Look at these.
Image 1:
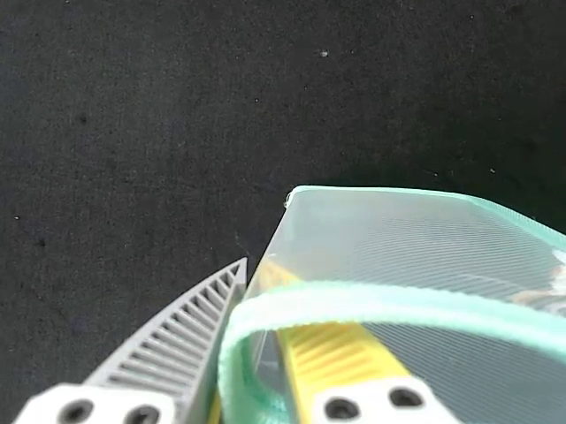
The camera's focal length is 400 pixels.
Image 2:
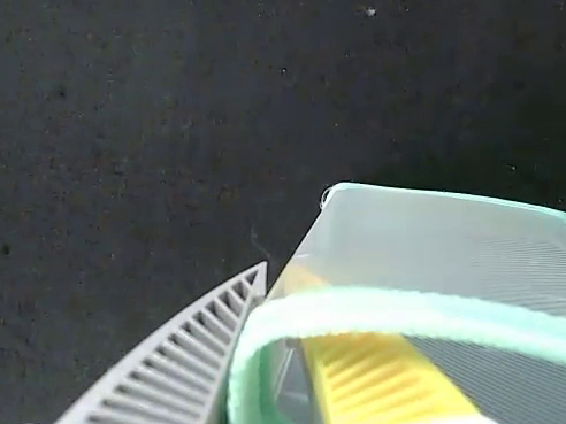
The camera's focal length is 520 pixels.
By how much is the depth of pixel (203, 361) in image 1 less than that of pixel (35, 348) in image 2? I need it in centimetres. 16.7 centimeters.
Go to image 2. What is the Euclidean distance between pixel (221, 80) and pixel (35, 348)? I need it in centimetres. ~15.5 centimeters.
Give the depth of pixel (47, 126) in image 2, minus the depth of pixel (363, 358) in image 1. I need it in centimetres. 17.3 centimeters.
